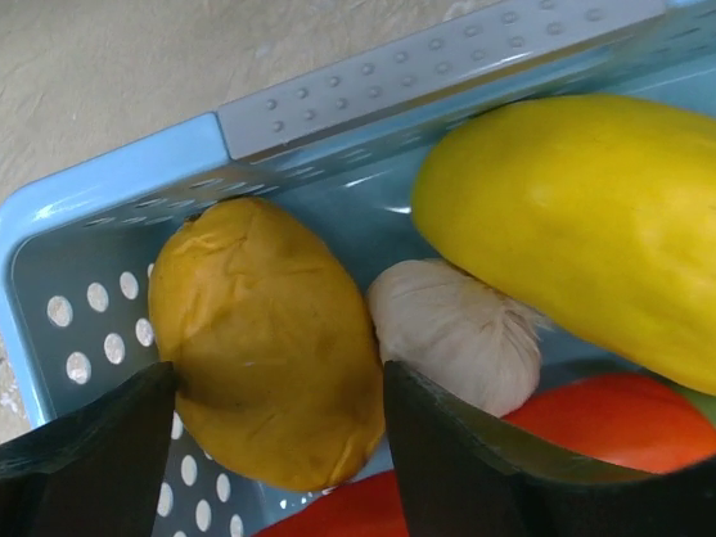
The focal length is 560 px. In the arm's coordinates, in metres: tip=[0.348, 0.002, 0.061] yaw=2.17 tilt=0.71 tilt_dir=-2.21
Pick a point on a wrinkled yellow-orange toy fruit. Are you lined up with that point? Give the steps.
Wrinkled yellow-orange toy fruit: pixel (255, 299)
Going straight down, the gripper lands at: (277, 373)
Gap right in the image ~ -0.005 m
Gap up in the image ~ 0.019 m
Image right, in the arm's axes = (cos(yaw), sin(yaw)) = (cos(2.17), sin(2.17)) = (-0.564, 0.826)
Image up, in the arm's axes = (-sin(yaw), cos(yaw)) = (-0.826, -0.564)
Move = gap right * image right + gap up * image up = -0.005 * (-0.564, 0.826) + 0.019 * (-0.826, -0.564) = (-0.013, -0.015) m
New position = tip + move = (0.348, 0.002) + (-0.013, -0.015) = (0.335, -0.013) m
Length of the move = sqrt((-0.013)**2 + (-0.015)**2) = 0.01985 m
Lined up (within 0.02 m)? 0.01985 < 0.02, so yes
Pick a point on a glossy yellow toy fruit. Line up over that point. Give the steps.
Glossy yellow toy fruit: pixel (630, 212)
Going straight down, the gripper lands at: (277, 373)
Gap right in the image ~ 0.078 m
Gap up in the image ~ 0.042 m
Image right, in the arm's axes = (cos(yaw), sin(yaw)) = (cos(2.17), sin(2.17)) = (-0.564, 0.826)
Image up, in the arm's axes = (-sin(yaw), cos(yaw)) = (-0.826, -0.564)
Move = gap right * image right + gap up * image up = 0.078 * (-0.564, 0.826) + 0.042 * (-0.826, -0.564) = (-0.079, 0.041) m
New position = tip + move = (0.348, 0.002) + (-0.079, 0.041) = (0.269, 0.043) m
Length of the move = sqrt((-0.079)**2 + 0.041**2) = 0.089 m
Lined up to begin with (within 0.02 m)? 0.089 >= 0.02, so no
